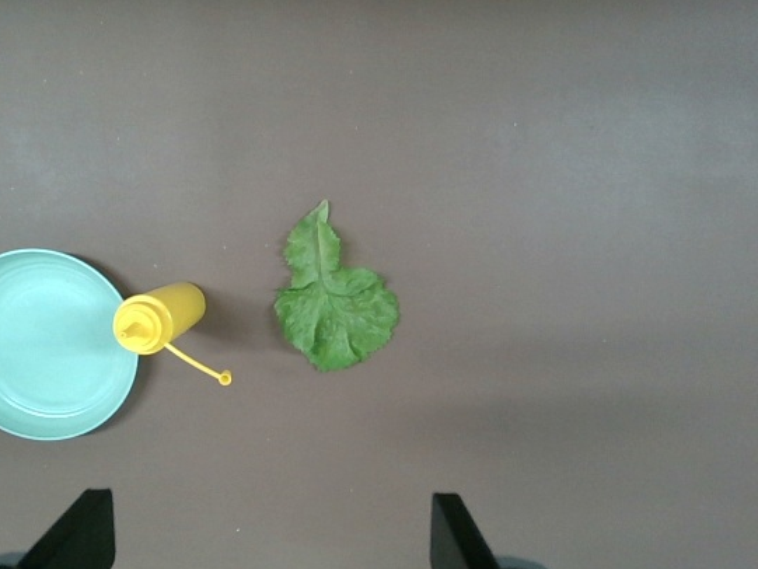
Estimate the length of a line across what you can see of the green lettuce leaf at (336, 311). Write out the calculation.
Real size ≈ 14.3 cm
Opposite edges: (287, 242), (368, 354)
Size in pixels = √((368 - 287)² + (354 - 242)²) = 138 px
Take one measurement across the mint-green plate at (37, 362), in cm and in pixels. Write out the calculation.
Real size ≈ 19.7 cm
Opposite edges: (13, 251), (61, 438)
Size in pixels = √((61 - 13)² + (438 - 251)²) = 193 px
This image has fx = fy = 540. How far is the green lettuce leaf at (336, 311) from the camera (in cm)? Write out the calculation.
Depth = focal length · real size / size in pixels = 540 · 14.3 / 138 = 56.0 cm
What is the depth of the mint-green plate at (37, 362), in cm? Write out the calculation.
Depth = focal length · real size / size in pixels = 540 · 19.7 / 193 = 55.1 cm
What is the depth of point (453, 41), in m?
0.526
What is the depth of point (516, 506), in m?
0.595
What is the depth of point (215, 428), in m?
0.584
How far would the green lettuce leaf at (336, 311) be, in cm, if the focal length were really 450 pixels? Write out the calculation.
Depth = focal length · real size / size in pixels = 450 · 14.3 / 138 = 46.6 cm
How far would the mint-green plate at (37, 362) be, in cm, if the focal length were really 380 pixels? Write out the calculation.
Depth = focal length · real size / size in pixels = 380 · 19.7 / 193 = 38.8 cm
